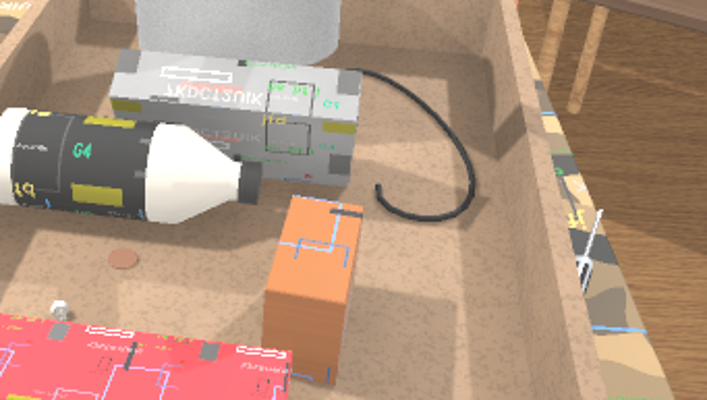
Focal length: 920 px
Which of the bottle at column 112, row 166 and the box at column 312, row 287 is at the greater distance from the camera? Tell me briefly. the bottle
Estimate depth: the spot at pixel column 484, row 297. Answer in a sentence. Its depth is about 24.2 inches.
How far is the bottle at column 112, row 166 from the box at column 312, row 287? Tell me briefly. Around 6.8 inches.
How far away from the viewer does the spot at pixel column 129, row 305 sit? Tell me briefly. Roughly 22.5 inches.
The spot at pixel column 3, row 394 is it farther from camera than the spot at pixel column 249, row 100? no
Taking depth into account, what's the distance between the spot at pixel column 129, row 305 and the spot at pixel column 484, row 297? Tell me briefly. 8.9 inches
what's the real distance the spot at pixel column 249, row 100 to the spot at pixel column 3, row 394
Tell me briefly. approx 10.7 inches
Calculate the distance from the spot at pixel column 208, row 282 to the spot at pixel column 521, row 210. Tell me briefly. About 8.4 inches.
